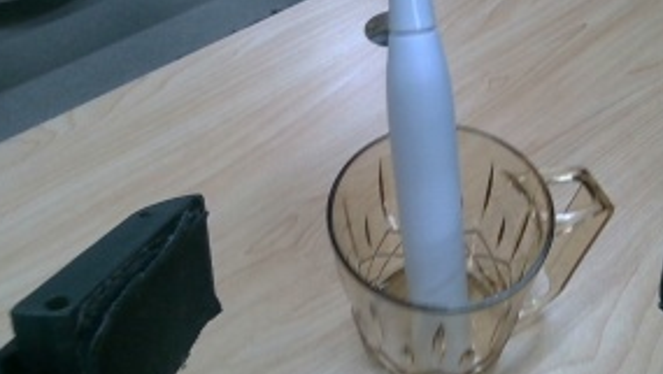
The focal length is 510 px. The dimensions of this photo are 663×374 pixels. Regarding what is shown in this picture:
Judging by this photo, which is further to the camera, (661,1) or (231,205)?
(661,1)

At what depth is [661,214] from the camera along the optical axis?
0.264m

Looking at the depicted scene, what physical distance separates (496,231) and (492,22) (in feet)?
0.780

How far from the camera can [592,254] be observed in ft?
0.838

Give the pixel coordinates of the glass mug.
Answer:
(503,252)

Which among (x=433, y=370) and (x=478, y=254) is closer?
(x=433, y=370)

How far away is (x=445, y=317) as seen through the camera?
6.05 inches

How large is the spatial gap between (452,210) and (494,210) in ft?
0.126

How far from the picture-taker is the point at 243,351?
0.253 meters

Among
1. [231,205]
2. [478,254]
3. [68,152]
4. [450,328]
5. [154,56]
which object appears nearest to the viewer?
[450,328]

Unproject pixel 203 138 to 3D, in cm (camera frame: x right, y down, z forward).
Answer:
(-8.5, -3.3, 34.9)

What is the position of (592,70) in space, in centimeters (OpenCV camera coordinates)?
(18.6, -8.3, 34.2)

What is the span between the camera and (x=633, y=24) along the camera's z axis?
1.211 ft

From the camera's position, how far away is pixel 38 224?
12.63 inches

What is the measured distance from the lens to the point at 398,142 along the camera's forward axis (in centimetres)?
17.1

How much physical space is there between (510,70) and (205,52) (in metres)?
0.235

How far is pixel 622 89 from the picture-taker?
0.328m

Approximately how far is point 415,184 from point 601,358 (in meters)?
0.135
